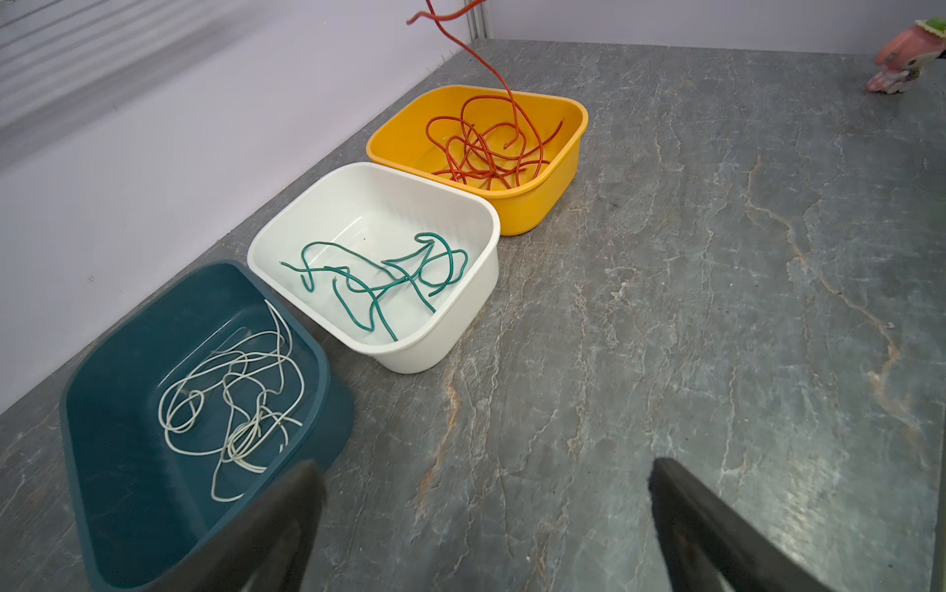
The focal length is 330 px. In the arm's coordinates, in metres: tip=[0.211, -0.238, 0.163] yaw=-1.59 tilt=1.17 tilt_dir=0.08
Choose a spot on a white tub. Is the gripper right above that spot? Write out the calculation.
White tub: at (440, 338)
Where the gripper would land: (530, 541)
Gap right in the image: about -0.053 m
Gap up in the image: about 0.120 m
Image right, in the arm's axes = (cos(yaw), sin(yaw)) = (cos(-1.59), sin(-1.59)) = (-0.019, -1.000)
Image up, in the arm's axes = (-sin(yaw), cos(yaw)) = (1.000, -0.019)
Move = gap right * image right + gap up * image up = -0.053 * (-0.019, -1.000) + 0.120 * (1.000, -0.019) = (0.121, 0.051) m
New position = tip + move = (0.211, -0.238) + (0.121, 0.051) = (0.332, -0.187) m
Distance to move = sqrt(0.121^2 + 0.051^2) = 0.131 m
Lined up (within 0.02 m)? 0.131 >= 0.02, so no
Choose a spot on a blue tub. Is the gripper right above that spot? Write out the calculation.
Blue tub: at (128, 512)
Where the gripper would land: (530, 541)
Gap right in the image: about -0.270 m
Gap up in the image: about 0.019 m
Image right, in the arm's axes = (cos(yaw), sin(yaw)) = (cos(-1.59), sin(-1.59)) = (-0.019, -1.000)
Image up, in the arm's axes = (-sin(yaw), cos(yaw)) = (1.000, -0.019)
Move = gap right * image right + gap up * image up = -0.270 * (-0.019, -1.000) + 0.019 * (1.000, -0.019) = (0.024, 0.270) m
New position = tip + move = (0.211, -0.238) + (0.024, 0.270) = (0.235, 0.032) m
Distance to move = sqrt(0.024^2 + 0.270^2) = 0.271 m
Lined up (within 0.02 m)? 0.271 >= 0.02, so no
